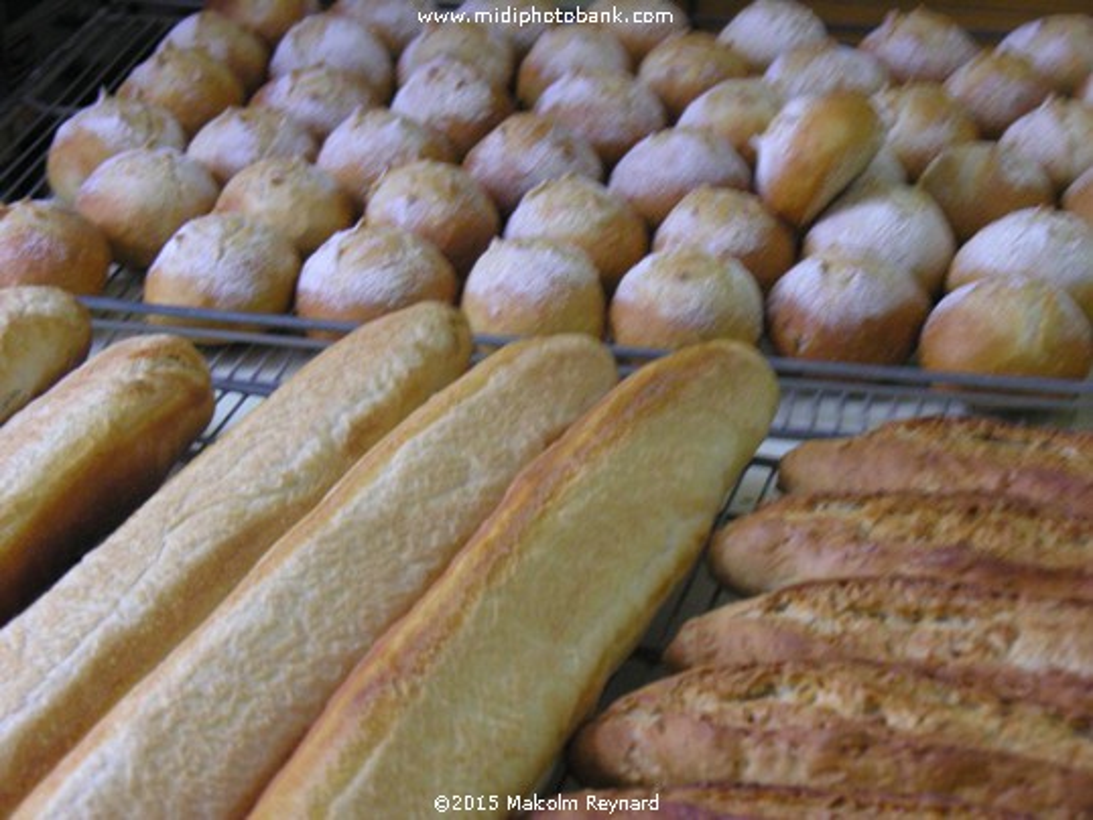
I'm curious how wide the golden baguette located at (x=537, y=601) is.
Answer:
8.6 centimeters
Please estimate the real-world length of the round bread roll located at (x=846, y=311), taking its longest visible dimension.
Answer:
9.2 centimeters
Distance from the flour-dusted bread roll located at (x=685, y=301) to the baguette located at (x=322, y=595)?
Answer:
35.5 centimeters
